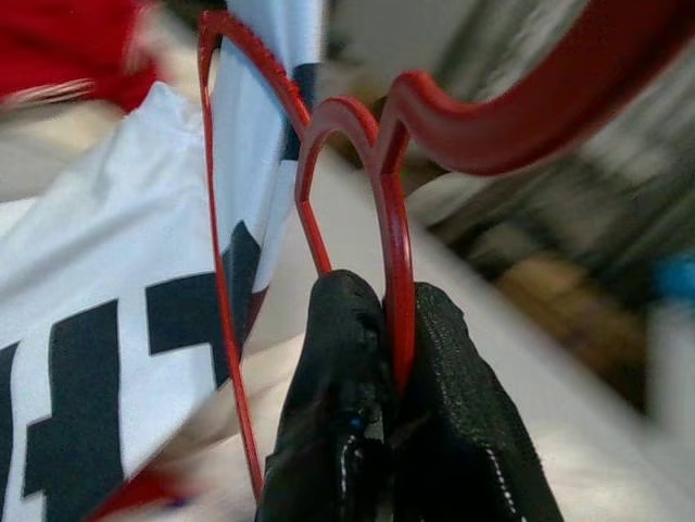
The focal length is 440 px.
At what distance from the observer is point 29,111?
44.4 cm

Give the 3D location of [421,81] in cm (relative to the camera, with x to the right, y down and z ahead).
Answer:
(1.1, -2.7, 6.7)

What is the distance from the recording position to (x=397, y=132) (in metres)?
0.07

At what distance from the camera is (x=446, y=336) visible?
0.07 metres

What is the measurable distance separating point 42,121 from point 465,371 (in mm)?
526

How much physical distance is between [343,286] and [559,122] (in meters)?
0.04

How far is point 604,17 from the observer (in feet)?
0.16

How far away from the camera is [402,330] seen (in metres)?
0.07

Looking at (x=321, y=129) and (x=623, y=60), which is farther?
(x=321, y=129)

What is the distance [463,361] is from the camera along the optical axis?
66 millimetres

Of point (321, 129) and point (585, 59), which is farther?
point (321, 129)

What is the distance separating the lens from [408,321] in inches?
2.73

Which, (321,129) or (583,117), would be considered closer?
(583,117)

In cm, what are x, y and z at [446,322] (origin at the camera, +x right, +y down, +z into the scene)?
(1.7, 1.0, 7.2)

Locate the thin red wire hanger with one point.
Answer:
(380, 175)

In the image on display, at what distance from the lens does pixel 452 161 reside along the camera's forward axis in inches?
2.42
